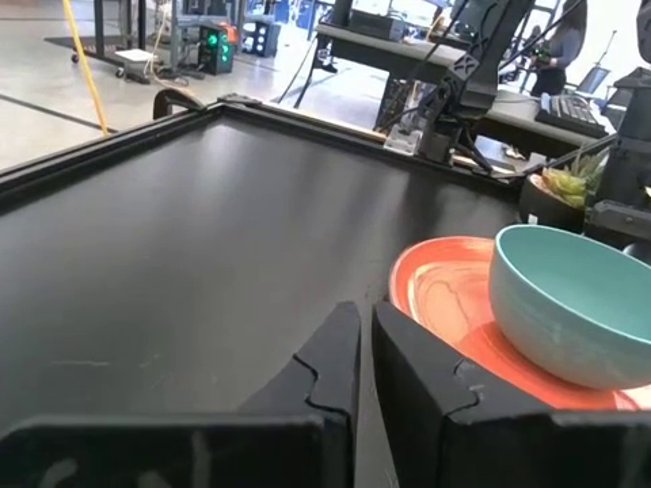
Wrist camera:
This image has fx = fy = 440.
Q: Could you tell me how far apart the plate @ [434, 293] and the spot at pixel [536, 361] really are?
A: My estimate is 9.6 centimeters.
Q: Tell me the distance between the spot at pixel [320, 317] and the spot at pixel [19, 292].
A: I get 20.9 centimeters.
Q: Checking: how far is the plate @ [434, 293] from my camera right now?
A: It's 37.1 centimeters away.
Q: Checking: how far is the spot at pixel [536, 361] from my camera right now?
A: Its depth is about 30.3 centimeters.
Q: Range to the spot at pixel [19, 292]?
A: About 29.5 centimeters from the camera.
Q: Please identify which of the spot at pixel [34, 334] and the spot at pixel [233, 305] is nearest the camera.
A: The spot at pixel [34, 334] sits closer.
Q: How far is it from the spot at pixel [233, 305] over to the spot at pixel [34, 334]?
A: I'd say 12.6 centimeters.
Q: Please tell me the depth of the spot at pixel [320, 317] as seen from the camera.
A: Depth: 33.6 centimeters.
